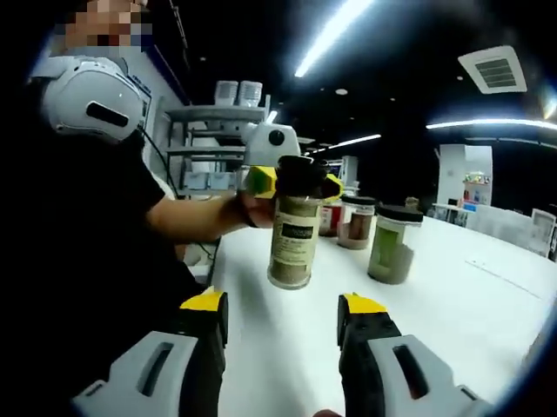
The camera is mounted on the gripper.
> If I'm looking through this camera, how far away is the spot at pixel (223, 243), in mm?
roughly 403 mm
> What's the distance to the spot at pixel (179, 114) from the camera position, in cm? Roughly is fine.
roughly 206 cm
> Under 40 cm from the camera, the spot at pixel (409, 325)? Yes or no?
yes
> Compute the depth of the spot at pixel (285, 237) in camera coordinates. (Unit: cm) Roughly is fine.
roughly 13 cm
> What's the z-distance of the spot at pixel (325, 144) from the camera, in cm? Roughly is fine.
roughly 558 cm
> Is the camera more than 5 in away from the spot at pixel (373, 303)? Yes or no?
no
